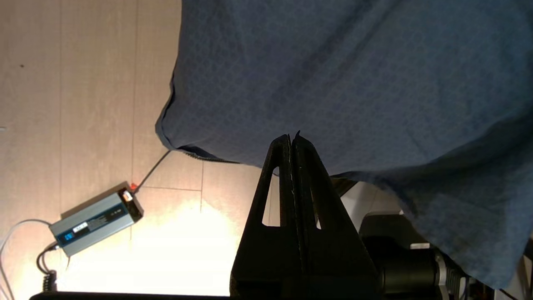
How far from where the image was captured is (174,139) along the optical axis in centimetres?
30.2

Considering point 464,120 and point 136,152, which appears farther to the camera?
point 136,152

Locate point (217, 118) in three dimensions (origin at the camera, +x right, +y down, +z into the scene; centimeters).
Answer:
(-4.6, -3.1, 24.8)

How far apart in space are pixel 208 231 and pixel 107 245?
35.1 cm

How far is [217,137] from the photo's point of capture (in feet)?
0.885

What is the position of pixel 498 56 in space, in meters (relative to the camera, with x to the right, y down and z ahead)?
(0.173, -0.073, 0.203)

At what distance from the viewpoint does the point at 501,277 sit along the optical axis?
0.771ft

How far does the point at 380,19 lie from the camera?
0.626 feet

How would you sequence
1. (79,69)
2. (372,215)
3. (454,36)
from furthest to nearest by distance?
(79,69) > (372,215) > (454,36)

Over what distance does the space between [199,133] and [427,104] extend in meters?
0.207

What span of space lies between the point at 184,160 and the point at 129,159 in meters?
0.182

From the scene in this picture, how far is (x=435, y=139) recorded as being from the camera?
245 mm

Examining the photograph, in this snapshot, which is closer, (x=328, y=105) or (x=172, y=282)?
(x=328, y=105)

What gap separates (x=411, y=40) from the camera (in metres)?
0.199

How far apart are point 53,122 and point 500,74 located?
1101mm

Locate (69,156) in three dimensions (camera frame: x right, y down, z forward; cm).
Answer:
(-65.5, 1.1, 89.0)

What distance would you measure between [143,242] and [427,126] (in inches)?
37.58

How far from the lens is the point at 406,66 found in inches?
8.12

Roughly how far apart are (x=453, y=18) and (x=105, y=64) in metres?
0.944

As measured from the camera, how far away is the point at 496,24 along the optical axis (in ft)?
0.641

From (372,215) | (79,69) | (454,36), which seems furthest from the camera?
(79,69)

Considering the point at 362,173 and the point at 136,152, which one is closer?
the point at 362,173

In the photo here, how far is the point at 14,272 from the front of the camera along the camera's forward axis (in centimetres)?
92.1
